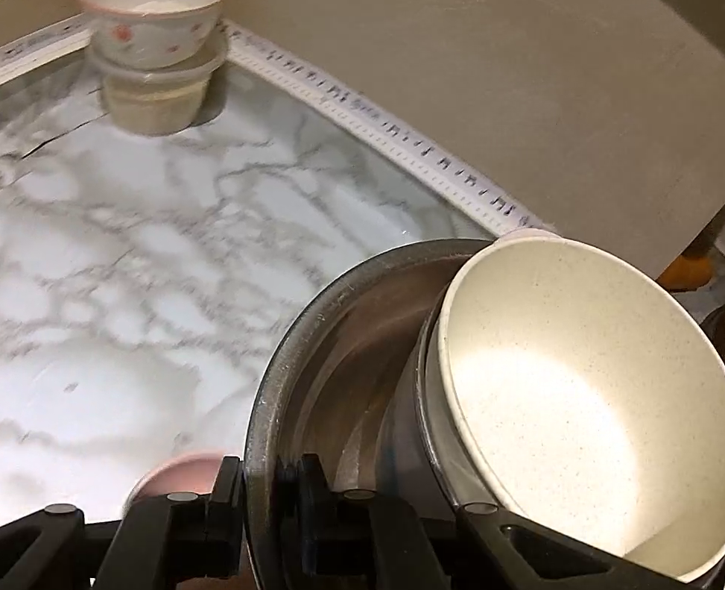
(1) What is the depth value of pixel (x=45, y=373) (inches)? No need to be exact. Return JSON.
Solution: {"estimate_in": 11}
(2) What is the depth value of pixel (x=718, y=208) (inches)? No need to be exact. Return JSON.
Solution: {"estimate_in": 12}
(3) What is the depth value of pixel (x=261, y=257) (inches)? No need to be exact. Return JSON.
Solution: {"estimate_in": 15}
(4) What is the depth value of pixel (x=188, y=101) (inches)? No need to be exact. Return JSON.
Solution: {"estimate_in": 16}
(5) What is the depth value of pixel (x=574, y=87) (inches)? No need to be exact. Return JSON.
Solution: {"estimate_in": 12}
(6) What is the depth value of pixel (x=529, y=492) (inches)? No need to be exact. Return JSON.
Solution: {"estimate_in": 6}
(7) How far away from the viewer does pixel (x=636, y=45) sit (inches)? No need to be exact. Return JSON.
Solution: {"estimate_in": 11}
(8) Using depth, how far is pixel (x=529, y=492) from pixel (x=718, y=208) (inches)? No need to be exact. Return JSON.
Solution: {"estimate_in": 10}
